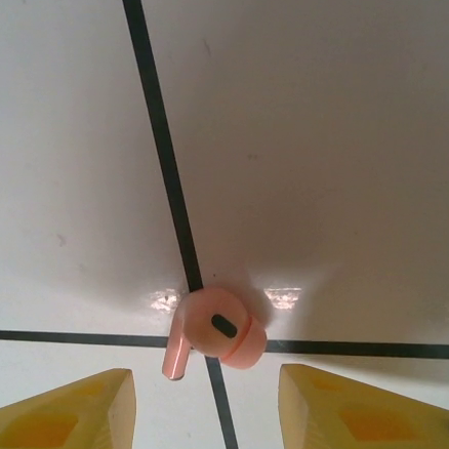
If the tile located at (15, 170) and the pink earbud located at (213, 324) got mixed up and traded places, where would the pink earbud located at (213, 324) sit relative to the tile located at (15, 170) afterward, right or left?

left

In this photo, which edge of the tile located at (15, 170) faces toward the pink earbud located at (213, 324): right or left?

right

